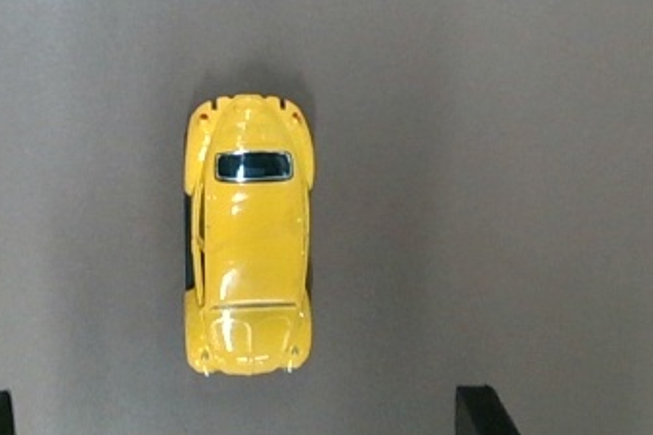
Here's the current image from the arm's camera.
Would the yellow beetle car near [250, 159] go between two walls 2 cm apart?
No.

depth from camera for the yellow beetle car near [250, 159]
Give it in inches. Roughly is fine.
Somewhere near 10 in.

